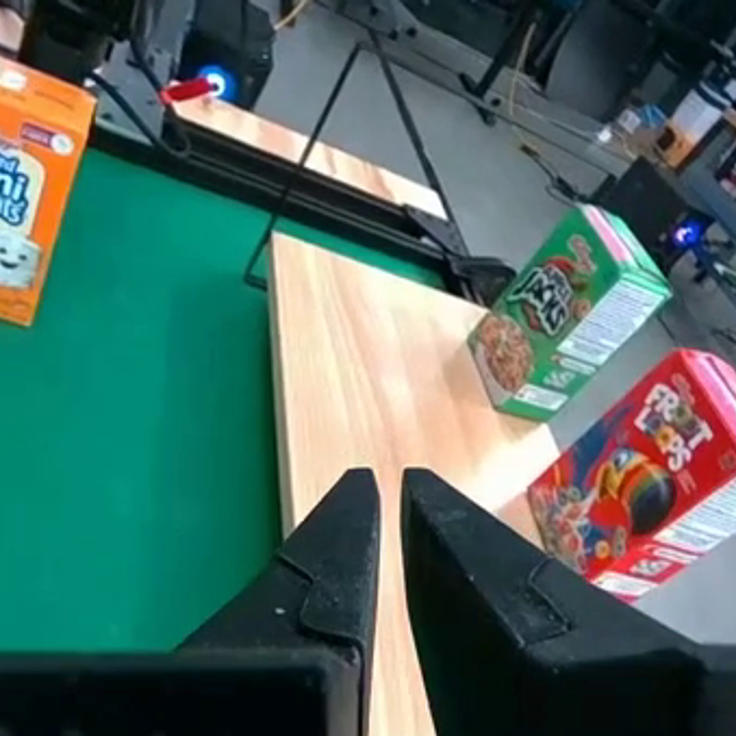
width of the green box located at (587, 292) in scene: 3.1 inches
the green box located at (587, 292) long side: 5.0 inches
camera-to-wooden board located at (385, 409) distance: 16.2 inches
farther from camera (the green box located at (587, 292) vs the red box located at (678, 467)): the green box
